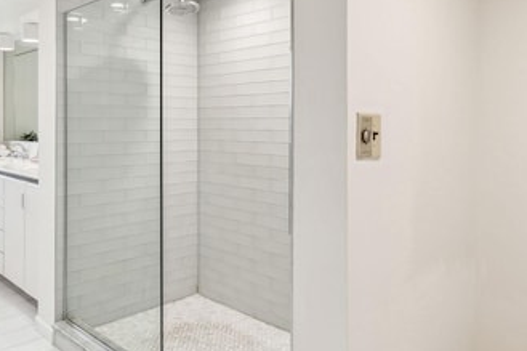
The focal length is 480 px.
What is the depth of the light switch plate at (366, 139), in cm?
144.1
